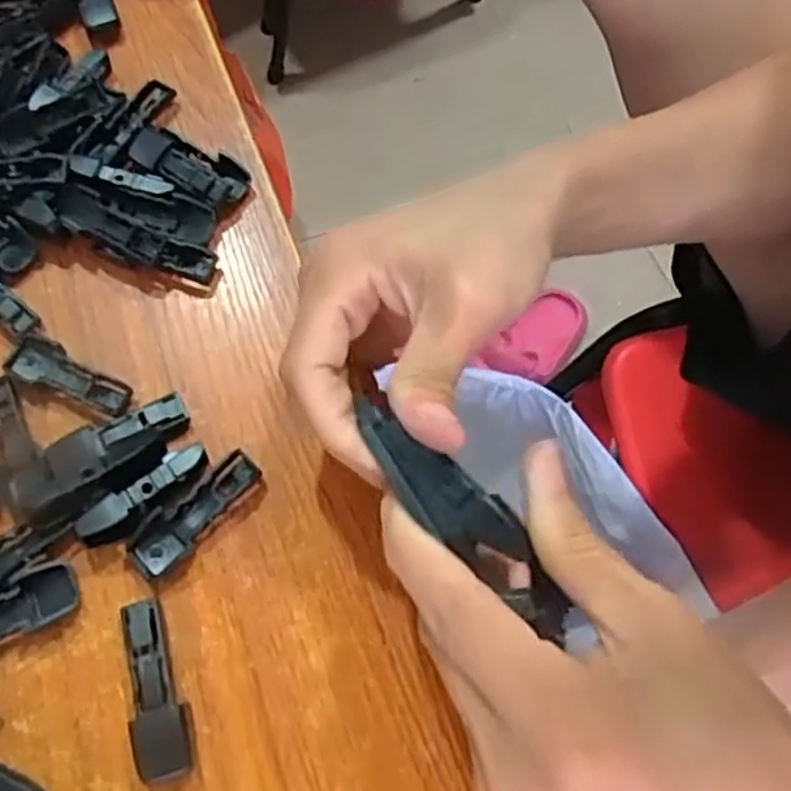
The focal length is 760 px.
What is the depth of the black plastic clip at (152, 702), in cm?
24.1
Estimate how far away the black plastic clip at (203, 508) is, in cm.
26.5
